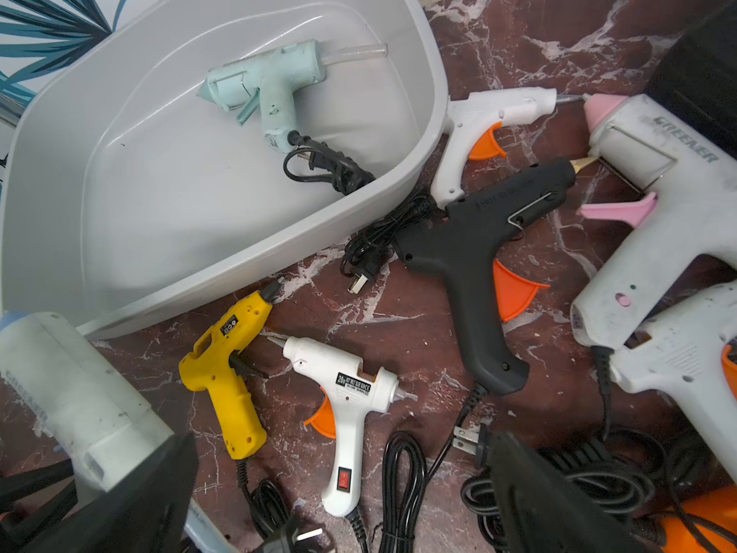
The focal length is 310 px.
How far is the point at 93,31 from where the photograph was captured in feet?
1.313

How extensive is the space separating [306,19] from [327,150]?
0.681ft

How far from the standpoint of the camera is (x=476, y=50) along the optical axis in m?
0.335

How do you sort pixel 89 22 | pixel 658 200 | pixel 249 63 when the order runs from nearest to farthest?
1. pixel 658 200
2. pixel 249 63
3. pixel 89 22

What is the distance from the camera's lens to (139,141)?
404 mm

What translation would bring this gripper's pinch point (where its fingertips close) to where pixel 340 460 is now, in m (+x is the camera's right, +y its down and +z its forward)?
(-0.015, 0.086, 0.151)

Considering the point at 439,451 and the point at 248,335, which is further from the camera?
the point at 248,335

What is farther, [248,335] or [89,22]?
[89,22]

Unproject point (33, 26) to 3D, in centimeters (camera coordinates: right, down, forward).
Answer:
(-47.4, -32.9, 39.1)

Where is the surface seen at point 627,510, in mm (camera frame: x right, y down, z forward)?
(140, 119, 185)

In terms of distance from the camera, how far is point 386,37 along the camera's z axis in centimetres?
31.8

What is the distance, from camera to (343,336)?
0.292 metres

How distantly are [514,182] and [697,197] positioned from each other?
4.28 inches

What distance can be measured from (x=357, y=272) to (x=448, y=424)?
13.7 centimetres

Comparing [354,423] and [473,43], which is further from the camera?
[473,43]

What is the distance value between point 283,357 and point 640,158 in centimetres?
32.5

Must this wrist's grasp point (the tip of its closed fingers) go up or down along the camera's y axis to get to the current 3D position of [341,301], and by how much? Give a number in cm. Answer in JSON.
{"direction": "up", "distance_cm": 2.7}

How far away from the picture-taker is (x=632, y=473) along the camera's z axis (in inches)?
7.53

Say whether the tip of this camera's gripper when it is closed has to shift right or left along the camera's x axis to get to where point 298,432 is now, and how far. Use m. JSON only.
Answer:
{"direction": "left", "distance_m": 0.057}

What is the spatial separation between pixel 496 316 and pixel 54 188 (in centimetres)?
53.0

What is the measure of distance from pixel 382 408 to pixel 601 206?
8.58 inches

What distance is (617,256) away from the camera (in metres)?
0.237

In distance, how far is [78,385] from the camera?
0.555 ft

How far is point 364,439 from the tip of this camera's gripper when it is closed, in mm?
179

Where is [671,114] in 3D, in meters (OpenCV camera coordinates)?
(0.215, -0.108, 0.242)

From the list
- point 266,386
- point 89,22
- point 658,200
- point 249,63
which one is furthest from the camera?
point 89,22

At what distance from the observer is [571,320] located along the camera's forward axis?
245mm
